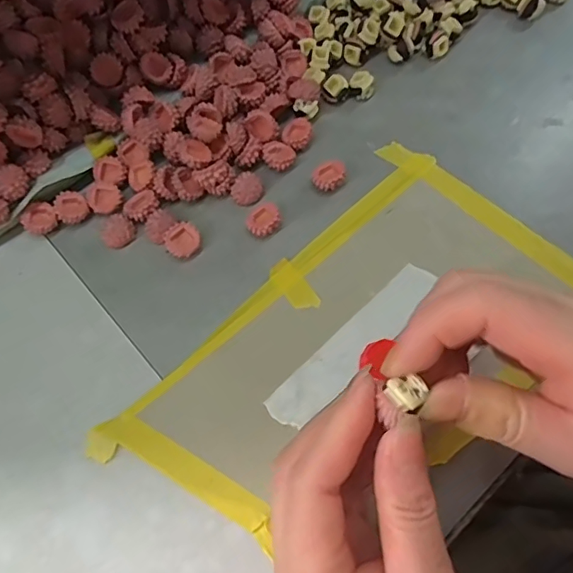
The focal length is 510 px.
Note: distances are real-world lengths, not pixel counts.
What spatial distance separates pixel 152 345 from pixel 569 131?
0.294m

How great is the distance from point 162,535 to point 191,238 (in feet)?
0.509

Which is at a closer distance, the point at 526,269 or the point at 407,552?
the point at 407,552

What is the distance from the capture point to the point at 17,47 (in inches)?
11.50

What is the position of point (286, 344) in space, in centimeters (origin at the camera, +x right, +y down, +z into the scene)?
(0.0, 3.1, 27.2)

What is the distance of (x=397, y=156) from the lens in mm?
320

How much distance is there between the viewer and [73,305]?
0.942ft

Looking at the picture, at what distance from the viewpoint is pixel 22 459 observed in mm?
255

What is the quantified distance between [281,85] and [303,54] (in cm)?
3.0

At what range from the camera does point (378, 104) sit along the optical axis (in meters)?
0.339

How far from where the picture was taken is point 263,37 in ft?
1.104

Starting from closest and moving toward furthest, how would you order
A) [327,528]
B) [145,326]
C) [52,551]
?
[327,528]
[52,551]
[145,326]

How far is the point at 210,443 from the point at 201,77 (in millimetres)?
219

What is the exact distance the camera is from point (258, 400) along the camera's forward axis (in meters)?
0.259

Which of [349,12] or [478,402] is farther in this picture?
[349,12]

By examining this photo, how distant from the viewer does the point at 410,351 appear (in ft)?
0.610

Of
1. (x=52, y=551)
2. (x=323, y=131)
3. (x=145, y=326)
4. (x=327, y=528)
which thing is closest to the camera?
(x=327, y=528)

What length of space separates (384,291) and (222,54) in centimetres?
18.5

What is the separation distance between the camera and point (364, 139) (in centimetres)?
32.8

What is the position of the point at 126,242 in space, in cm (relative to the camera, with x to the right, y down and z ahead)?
(-9.4, -2.6, 29.8)

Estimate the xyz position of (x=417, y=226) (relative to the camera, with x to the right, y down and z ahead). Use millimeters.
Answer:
(78, -36, 299)

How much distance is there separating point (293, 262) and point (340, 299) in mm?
34

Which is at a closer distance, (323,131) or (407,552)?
(407,552)
